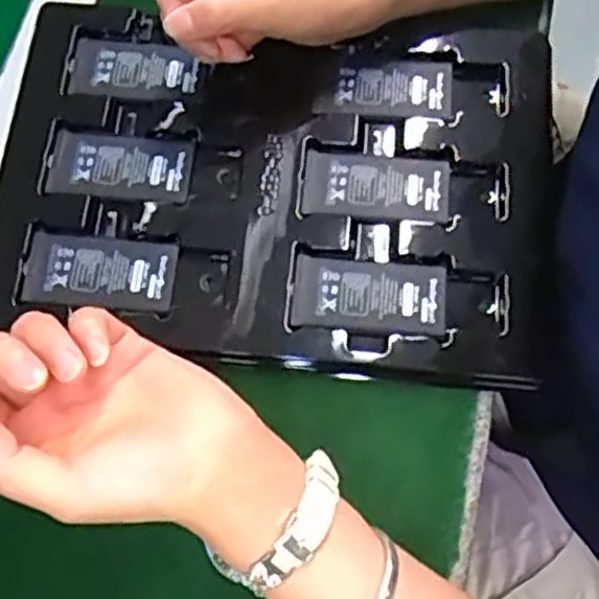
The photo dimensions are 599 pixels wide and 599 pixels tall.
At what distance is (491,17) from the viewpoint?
20.10 inches

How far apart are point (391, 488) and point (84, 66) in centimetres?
32.1

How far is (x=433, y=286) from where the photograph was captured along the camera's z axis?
0.446 metres

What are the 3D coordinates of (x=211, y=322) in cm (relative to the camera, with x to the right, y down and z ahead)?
(-5.0, 1.3, 43.9)

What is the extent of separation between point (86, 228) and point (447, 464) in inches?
9.72

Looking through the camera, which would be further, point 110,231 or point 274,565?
point 110,231

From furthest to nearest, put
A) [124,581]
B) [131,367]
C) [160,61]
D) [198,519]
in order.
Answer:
[160,61], [124,581], [131,367], [198,519]

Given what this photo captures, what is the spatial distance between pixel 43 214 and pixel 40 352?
0.562 ft

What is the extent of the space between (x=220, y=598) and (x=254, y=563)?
99mm

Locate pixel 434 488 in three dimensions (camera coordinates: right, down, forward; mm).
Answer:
(71, 100, 417)

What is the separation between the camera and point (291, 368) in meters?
0.433

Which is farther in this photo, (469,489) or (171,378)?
(469,489)

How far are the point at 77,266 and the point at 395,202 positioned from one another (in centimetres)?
19.1

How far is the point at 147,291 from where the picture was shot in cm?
44.7

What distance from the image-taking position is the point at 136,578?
1.334 feet

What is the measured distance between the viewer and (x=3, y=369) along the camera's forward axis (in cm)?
29.9

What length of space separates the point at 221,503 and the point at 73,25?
1.097 feet

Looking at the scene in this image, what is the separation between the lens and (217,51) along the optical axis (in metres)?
0.442

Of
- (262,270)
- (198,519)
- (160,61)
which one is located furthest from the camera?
(160,61)

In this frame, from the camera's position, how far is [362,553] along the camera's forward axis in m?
0.342

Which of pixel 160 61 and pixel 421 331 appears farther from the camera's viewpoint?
pixel 160 61

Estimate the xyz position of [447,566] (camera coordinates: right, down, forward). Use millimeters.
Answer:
(76, 136, 404)

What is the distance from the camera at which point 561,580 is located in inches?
21.16
